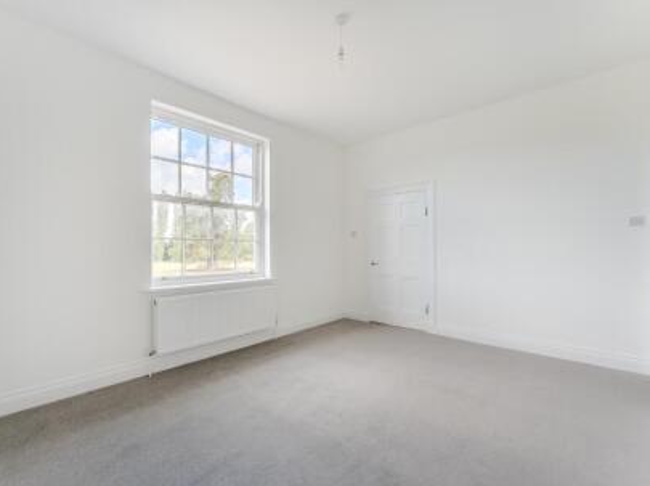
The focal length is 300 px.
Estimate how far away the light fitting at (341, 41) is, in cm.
213.5
